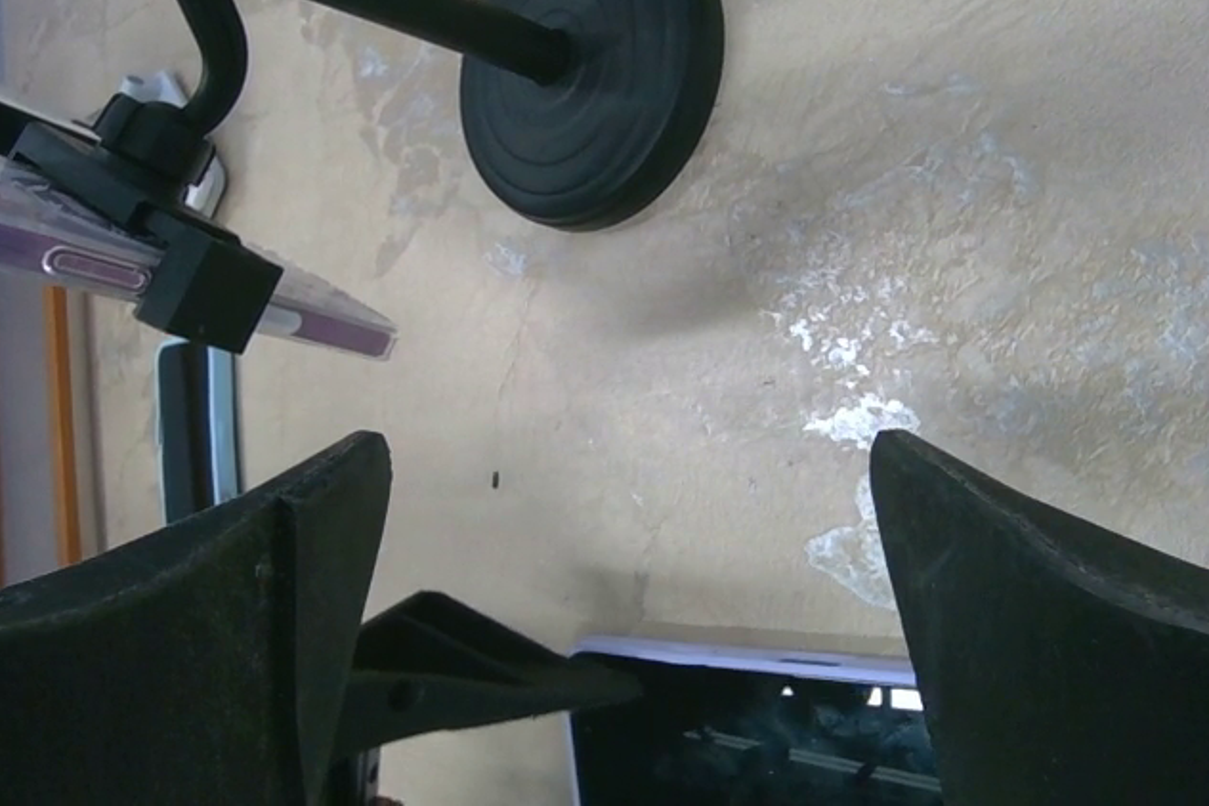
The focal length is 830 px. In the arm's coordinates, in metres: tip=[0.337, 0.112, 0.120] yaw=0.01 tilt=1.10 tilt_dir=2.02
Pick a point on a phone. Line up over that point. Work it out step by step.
Phone: at (755, 724)
Going straight down, the gripper lands at: (881, 427)
Error right in the image ≈ -0.037 m
Error up in the image ≈ -0.091 m
Image right, in the arm's axes = (cos(yaw), sin(yaw)) = (cos(0.01), sin(0.01)) = (1.000, 0.010)
Image up, in the arm's axes = (-sin(yaw), cos(yaw)) = (-0.010, 1.000)
Move = error right × image right + error up × image up = -0.037 × (1.000, 0.010) + (-0.091) × (-0.010, 1.000) = (-0.036, -0.091) m
Target = tip + move = (0.337, 0.112) + (-0.036, -0.091) = (0.301, 0.021) m
Length of the move = √((-0.036)² + (-0.091)²) = 0.098 m
Lined up to begin with (within 0.02 m)? 0.098 ≥ 0.02, so no
